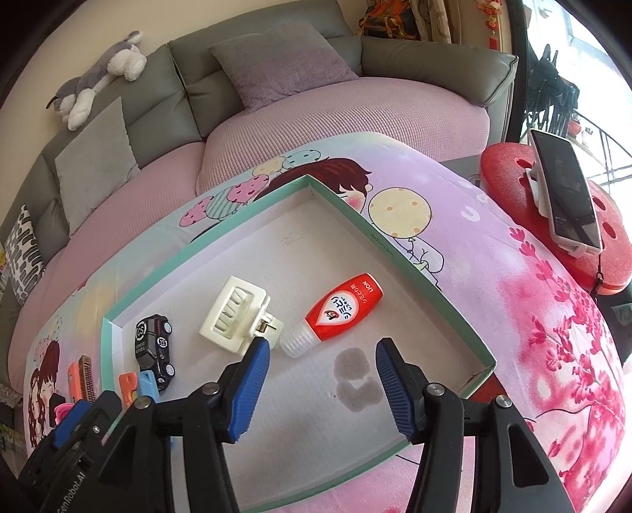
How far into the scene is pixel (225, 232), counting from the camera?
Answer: About 0.226 meters.
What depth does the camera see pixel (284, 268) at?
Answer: About 0.207 meters.
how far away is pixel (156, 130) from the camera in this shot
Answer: About 0.618 meters.
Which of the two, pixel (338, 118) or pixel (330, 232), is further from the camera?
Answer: Pixel (338, 118).
